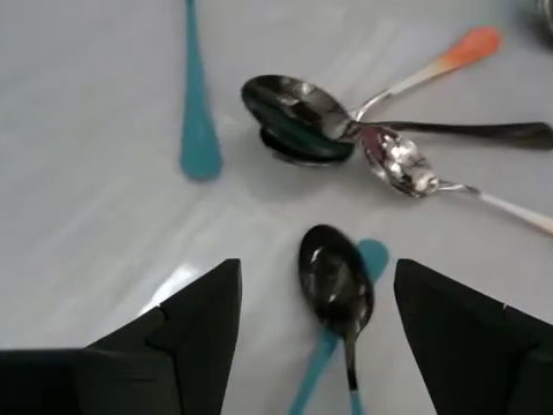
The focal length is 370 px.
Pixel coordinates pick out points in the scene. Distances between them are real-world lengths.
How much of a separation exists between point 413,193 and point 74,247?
157 mm

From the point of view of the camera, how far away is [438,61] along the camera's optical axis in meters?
0.233

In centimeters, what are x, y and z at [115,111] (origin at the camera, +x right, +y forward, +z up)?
(-7.9, 18.4, 4.7)

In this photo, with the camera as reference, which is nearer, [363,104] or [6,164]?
[6,164]

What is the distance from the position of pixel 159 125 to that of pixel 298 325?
0.116m

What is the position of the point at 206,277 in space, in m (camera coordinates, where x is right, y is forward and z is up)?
(-0.017, 0.092, -0.017)

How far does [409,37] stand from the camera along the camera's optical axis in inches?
9.44

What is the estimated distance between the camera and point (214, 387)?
80 millimetres

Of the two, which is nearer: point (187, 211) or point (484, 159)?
point (187, 211)

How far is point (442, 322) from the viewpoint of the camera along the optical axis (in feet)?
0.259

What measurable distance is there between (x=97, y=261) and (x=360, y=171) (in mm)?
131

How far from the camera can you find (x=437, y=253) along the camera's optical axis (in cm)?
18.5

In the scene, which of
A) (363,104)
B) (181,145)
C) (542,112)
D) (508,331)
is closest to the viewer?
(508,331)

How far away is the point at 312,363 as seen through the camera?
6.09 inches

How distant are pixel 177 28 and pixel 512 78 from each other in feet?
0.703

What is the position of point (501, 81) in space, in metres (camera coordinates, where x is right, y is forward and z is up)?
(0.147, 0.240, 0.083)

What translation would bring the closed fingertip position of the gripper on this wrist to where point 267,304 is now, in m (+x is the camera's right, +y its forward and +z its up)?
(-0.016, 0.052, -0.022)

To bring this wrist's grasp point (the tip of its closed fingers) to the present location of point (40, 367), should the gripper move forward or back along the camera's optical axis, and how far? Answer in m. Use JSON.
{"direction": "back", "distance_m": 0.073}

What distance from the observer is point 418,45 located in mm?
239

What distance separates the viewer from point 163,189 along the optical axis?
17.3 centimetres

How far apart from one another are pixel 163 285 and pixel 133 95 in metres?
0.098

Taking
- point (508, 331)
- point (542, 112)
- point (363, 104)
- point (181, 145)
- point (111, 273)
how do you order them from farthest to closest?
point (542, 112) > point (363, 104) > point (181, 145) > point (111, 273) > point (508, 331)

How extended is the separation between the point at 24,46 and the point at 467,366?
0.230 metres

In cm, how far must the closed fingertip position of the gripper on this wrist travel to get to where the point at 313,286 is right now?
5.0

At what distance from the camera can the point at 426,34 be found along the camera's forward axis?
0.244 m

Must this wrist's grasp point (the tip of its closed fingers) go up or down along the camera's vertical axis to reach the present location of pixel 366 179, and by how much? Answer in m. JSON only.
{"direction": "up", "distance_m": 0.035}
